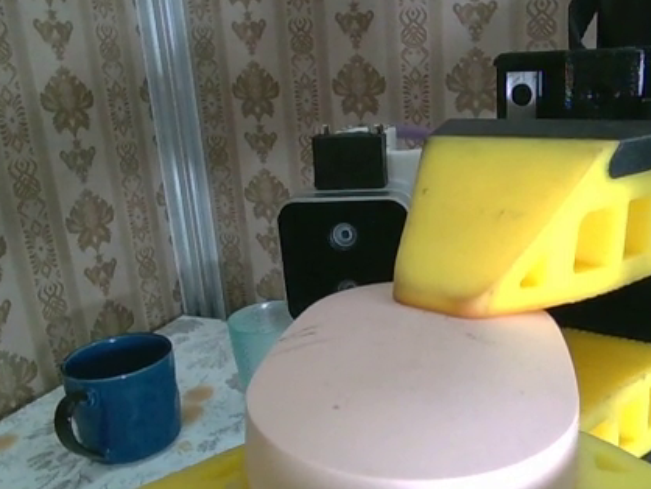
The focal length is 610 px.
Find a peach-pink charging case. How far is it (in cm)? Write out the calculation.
Pixel: (411, 432)
Edges: (246, 453), (573, 453)
Span in the image = 573 − 246 = 327 px
Actual span ≈ 3.5 cm
Distance = focal length × actual span / span in the image = 610 × 3.5 / 327 = 6.5 cm
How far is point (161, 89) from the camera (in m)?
0.774
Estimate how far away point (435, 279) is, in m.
0.089
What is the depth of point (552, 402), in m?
0.068
